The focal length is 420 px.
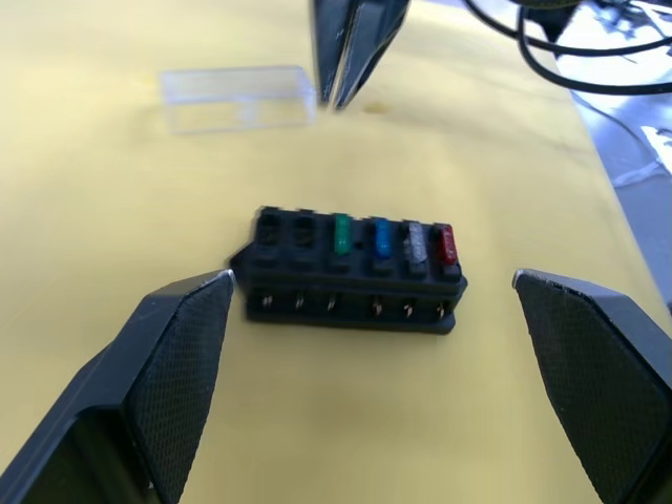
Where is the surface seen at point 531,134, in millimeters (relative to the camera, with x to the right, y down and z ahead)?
(151, -86, 314)

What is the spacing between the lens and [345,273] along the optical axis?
0.556ft

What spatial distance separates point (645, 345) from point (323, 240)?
127mm

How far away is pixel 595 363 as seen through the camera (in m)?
0.070

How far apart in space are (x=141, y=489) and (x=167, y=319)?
1.01 inches

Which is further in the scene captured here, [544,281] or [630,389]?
[544,281]

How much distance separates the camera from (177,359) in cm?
6.9

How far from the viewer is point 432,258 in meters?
0.180

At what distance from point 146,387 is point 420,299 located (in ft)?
0.441

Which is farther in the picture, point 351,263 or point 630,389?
point 351,263

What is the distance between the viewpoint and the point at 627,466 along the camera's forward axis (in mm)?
63

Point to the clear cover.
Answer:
(236, 97)

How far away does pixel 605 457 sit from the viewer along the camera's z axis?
0.223 feet

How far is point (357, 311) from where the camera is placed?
0.589 feet

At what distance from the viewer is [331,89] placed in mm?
132

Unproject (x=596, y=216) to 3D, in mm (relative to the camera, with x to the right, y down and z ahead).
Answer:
(166, -20, 260)

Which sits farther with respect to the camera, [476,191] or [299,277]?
[476,191]

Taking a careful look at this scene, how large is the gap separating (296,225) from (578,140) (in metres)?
0.260
